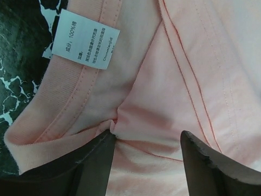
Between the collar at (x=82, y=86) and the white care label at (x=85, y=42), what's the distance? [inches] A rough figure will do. About 1 inch
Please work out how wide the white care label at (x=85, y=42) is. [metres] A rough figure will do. About 0.03 metres
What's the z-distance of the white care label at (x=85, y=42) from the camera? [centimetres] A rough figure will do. About 12 centimetres
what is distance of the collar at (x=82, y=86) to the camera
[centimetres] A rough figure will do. About 13 centimetres
